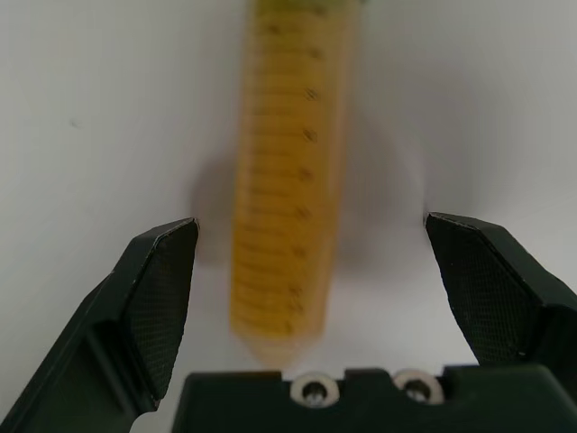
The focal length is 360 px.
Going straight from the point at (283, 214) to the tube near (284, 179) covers 0.3 inches.
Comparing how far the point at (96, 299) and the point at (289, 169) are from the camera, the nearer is the point at (96, 299).
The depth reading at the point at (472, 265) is 3.1 inches.
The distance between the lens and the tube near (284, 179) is 3.4 inches.
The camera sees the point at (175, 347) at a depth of 3.2 inches.
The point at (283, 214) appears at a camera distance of 3.4 inches.
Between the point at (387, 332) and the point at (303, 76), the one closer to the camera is the point at (303, 76).
